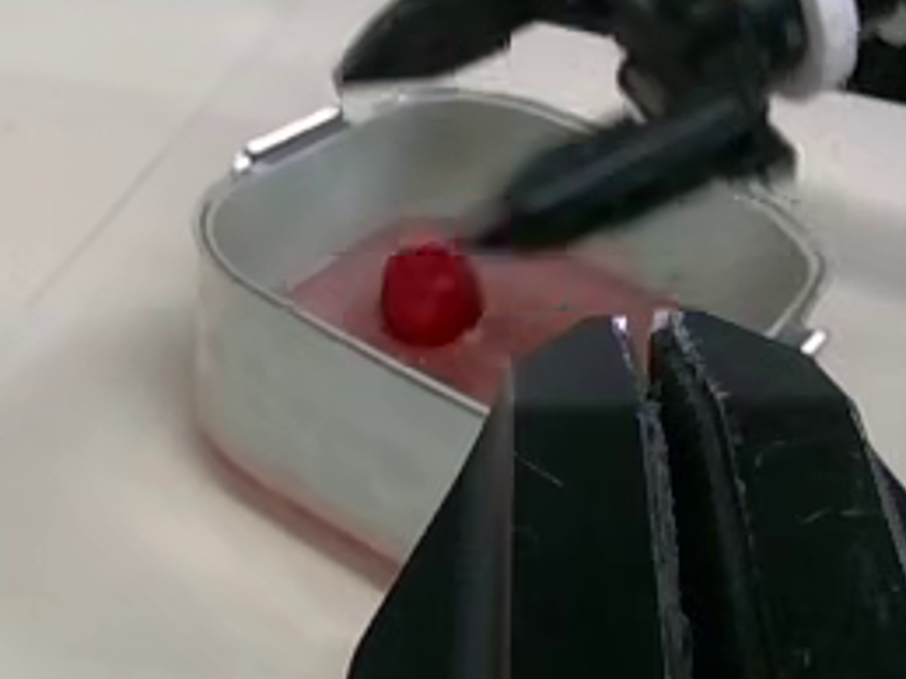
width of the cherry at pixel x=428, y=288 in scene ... 2.8 centimetres
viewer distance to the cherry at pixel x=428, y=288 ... 39.1 centimetres
